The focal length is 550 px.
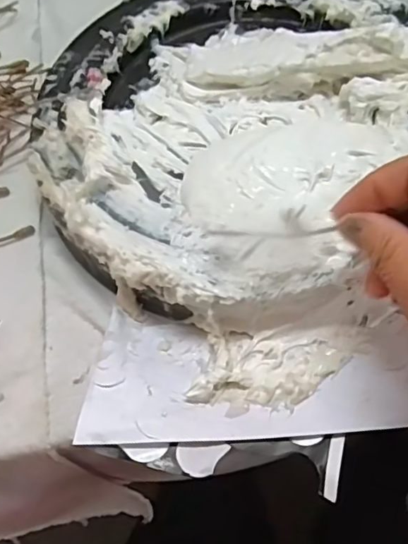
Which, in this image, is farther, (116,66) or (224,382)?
(116,66)

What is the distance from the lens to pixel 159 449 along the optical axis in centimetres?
29.1

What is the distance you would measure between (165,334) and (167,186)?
9.4 centimetres

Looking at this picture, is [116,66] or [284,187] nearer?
[284,187]

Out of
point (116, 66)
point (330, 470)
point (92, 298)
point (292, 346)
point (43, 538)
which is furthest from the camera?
point (43, 538)

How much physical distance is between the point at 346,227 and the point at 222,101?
174 mm

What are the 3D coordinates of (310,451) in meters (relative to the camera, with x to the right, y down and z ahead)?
(0.057, 0.095, 0.287)

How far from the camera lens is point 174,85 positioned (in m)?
0.39

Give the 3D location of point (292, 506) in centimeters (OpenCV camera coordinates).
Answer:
(10.3, 27.3, 62.8)

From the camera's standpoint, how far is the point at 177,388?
0.31 meters

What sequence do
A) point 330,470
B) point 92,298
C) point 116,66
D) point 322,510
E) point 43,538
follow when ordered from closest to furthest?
point 330,470 < point 92,298 < point 116,66 < point 322,510 < point 43,538

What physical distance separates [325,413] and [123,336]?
0.12 metres

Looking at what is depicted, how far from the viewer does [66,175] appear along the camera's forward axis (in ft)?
1.14

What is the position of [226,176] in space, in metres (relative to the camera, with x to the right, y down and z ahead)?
(0.014, -0.056, 0.326)

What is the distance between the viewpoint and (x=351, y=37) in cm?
35.2

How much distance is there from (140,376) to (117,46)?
0.24 m

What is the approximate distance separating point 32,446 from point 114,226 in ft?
0.43

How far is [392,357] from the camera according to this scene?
301 millimetres

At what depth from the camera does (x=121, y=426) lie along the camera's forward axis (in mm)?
290

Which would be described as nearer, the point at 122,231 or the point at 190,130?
the point at 122,231

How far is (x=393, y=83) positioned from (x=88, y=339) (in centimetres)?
24.7

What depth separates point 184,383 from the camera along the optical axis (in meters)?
0.31

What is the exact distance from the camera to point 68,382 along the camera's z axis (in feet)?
1.06
